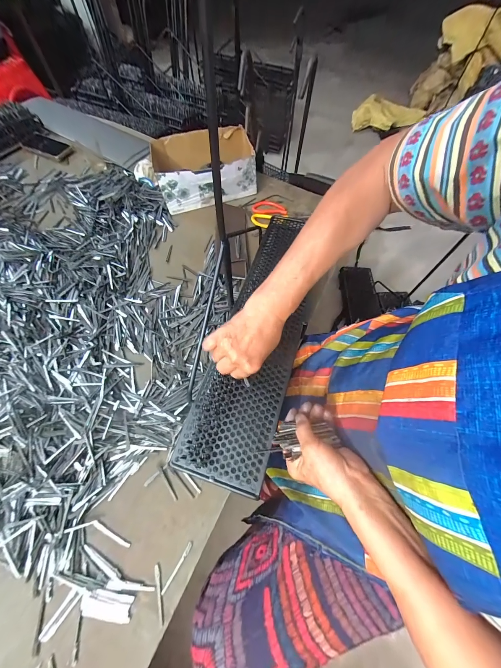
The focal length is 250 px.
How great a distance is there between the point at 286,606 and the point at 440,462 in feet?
0.966

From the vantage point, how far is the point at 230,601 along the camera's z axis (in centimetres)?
33.8

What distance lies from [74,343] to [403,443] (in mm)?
606

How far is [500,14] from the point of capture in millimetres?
1124

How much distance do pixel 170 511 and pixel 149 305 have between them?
0.416 meters

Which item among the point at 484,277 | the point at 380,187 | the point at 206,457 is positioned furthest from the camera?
the point at 206,457

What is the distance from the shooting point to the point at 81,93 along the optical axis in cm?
128.2

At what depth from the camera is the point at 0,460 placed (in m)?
0.436

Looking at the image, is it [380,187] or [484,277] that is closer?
[484,277]

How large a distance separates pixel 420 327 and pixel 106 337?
0.574m

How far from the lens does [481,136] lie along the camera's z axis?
0.192 meters

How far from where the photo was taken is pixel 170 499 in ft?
1.363

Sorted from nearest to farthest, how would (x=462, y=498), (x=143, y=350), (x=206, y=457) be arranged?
(x=462, y=498)
(x=206, y=457)
(x=143, y=350)

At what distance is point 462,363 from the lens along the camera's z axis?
20.5 centimetres

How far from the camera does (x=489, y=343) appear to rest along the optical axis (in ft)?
0.625

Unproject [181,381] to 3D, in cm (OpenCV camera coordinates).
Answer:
(-13.5, 9.3, 49.0)

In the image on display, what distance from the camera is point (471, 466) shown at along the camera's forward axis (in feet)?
0.582

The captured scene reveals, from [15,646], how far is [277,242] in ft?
2.599

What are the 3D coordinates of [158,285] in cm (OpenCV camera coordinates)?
(-23.2, -12.1, 62.7)

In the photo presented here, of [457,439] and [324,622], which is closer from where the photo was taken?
[457,439]

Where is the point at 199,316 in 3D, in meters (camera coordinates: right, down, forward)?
(-0.116, -0.040, 0.572)

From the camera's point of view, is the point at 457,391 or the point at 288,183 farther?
the point at 288,183

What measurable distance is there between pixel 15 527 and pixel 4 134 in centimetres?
119.2
